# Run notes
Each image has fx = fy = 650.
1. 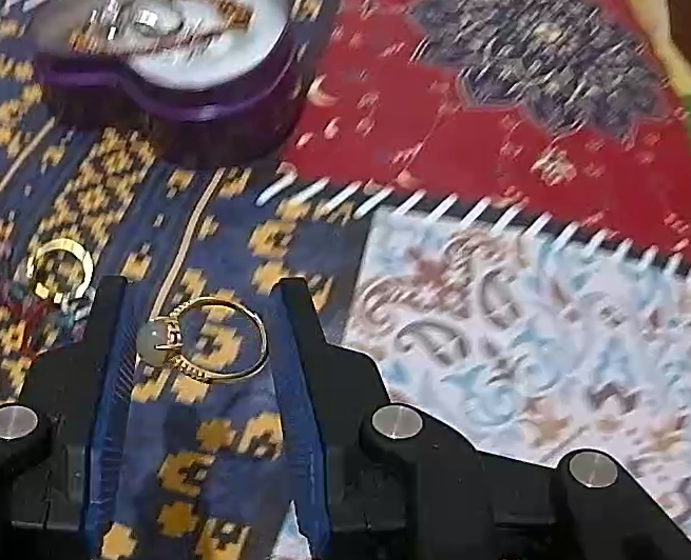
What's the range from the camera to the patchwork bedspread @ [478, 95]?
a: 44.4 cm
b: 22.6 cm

b

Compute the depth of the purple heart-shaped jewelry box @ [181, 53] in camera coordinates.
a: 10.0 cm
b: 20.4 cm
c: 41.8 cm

b

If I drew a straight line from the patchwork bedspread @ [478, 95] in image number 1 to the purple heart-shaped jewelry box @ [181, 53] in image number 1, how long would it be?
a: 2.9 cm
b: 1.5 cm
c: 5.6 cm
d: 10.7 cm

d

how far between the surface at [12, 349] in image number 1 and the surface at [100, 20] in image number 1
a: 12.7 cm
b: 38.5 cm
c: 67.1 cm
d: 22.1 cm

a

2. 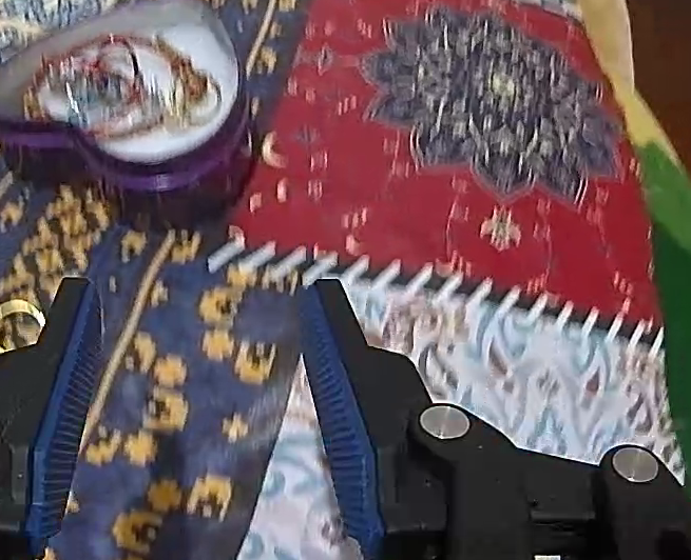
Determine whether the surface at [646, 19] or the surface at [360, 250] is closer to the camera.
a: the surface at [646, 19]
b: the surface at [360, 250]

b

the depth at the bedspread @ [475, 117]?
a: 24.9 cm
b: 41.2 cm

a

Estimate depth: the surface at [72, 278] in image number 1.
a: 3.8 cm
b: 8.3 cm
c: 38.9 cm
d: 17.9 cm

d

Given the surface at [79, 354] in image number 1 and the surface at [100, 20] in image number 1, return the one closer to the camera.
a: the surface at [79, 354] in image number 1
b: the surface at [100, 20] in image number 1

a

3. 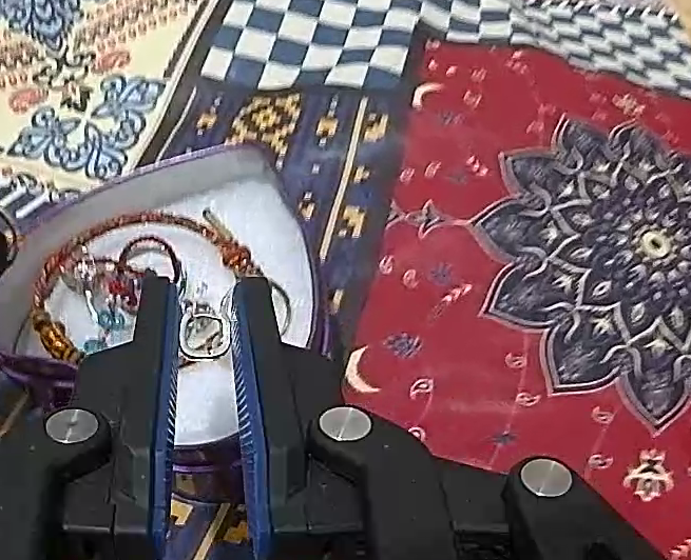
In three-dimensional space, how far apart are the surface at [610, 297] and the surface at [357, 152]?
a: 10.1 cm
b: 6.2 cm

a

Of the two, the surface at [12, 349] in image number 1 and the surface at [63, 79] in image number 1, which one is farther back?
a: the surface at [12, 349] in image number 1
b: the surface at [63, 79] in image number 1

b

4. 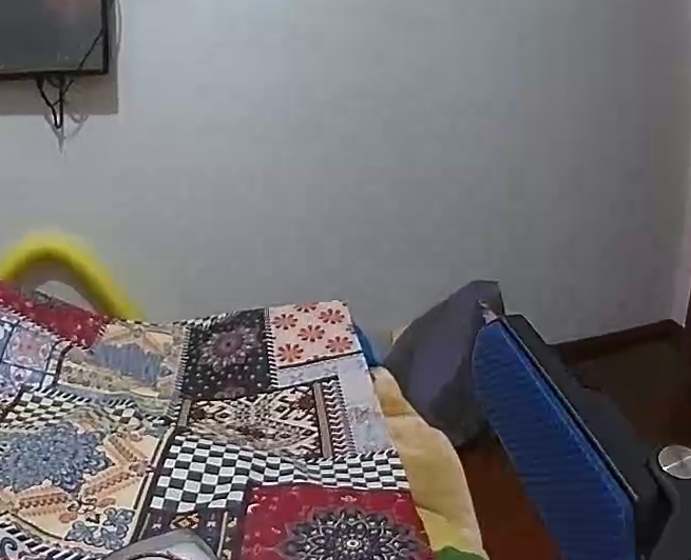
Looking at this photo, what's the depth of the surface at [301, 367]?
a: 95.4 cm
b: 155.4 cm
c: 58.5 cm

a

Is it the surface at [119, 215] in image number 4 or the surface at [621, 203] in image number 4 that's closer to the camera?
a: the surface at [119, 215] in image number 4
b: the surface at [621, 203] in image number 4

a

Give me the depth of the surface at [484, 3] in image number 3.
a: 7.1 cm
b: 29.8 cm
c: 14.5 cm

b

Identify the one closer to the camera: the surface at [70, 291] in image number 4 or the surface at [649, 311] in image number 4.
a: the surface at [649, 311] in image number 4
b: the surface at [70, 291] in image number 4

b

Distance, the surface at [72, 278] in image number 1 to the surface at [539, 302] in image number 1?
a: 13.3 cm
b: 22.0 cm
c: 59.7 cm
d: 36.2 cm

a

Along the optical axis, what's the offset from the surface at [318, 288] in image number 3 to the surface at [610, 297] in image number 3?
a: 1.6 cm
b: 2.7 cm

b

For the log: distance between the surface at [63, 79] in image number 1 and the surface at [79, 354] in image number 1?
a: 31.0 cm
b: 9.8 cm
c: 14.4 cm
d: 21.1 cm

c

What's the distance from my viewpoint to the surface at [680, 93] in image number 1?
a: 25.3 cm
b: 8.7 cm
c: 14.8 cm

a

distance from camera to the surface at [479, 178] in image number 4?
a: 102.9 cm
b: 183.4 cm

b

